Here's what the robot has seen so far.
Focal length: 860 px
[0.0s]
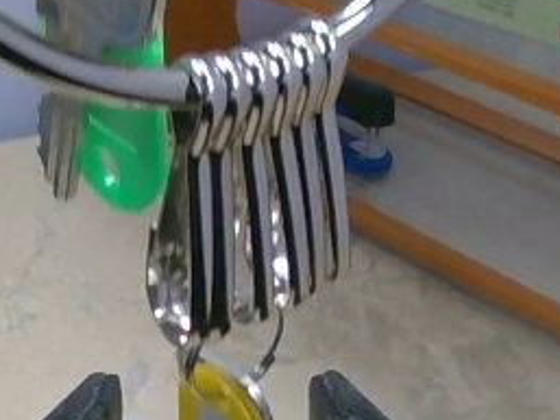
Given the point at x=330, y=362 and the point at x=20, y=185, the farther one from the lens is the point at x=20, y=185.
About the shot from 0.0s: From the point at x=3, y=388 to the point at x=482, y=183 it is 38.5 cm.
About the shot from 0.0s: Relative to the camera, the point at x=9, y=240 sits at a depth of 60.3 cm.
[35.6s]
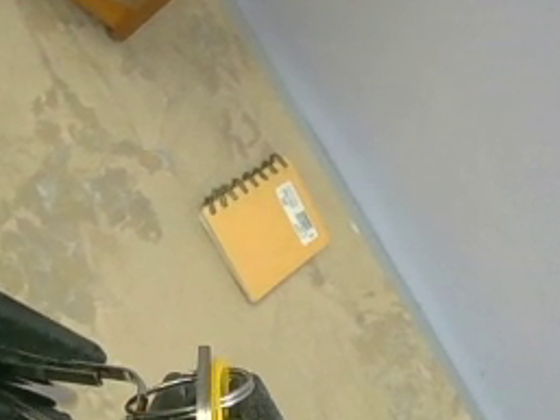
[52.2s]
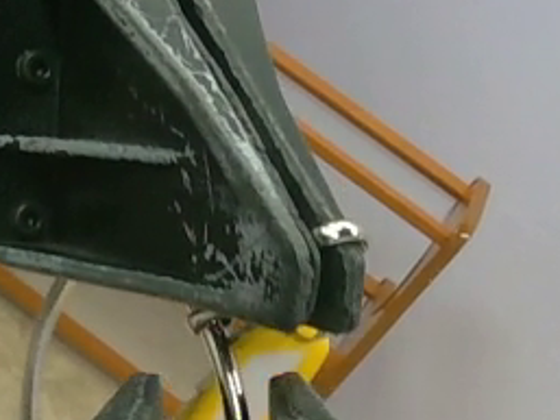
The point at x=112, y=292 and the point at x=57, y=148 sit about 66.5 cm from each other.
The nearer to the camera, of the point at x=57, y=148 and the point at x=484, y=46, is the point at x=57, y=148.
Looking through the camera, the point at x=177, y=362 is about 78.1 cm away.
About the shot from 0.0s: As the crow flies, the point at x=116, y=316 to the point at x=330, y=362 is 14.1 cm.
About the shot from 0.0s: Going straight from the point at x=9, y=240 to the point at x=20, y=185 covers 6.6 cm.
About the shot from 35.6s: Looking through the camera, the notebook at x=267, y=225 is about 66.1 cm away.
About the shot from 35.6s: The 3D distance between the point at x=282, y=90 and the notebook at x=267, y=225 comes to 13.3 cm.
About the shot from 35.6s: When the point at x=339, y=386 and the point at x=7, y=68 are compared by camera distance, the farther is the point at x=339, y=386.
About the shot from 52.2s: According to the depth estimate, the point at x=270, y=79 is 15.6 cm from the camera.
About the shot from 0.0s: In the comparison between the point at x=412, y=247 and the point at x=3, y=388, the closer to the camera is the point at x=3, y=388.
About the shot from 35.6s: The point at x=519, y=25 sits 62.8 cm from the camera.
